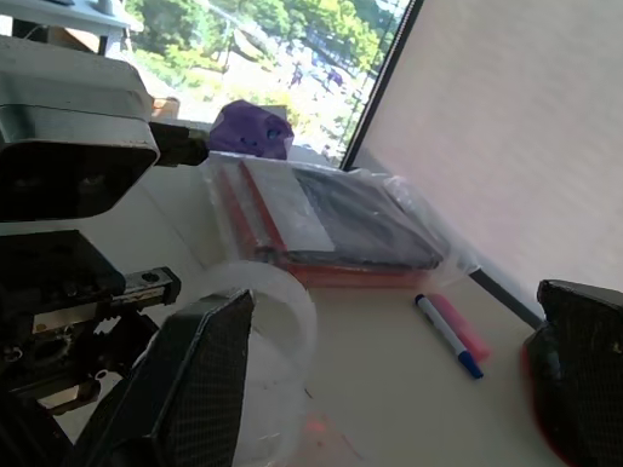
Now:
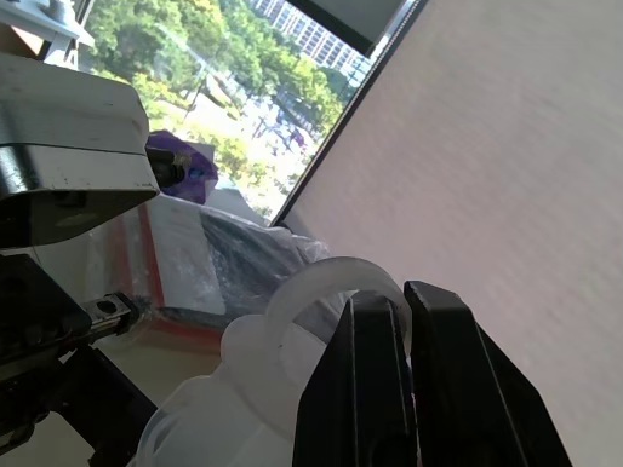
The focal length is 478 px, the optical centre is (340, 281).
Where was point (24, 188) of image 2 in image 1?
moved
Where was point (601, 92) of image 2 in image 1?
out of view
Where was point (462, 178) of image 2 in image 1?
[522, 86]
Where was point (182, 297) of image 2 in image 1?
[298, 241]
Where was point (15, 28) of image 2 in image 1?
[68, 29]
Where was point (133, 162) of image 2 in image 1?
moved
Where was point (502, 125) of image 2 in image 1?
[557, 21]
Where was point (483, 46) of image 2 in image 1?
out of view
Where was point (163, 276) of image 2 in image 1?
[279, 227]
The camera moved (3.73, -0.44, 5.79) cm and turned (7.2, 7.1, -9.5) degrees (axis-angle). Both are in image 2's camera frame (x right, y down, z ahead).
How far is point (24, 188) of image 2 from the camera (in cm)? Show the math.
Same point in image 1: it moved, so can't triangulate
Depth by eye: about 8.6 cm
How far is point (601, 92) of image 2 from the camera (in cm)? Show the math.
Same point in image 1: out of view, so can't triangulate
Depth by eye: about 67.8 cm
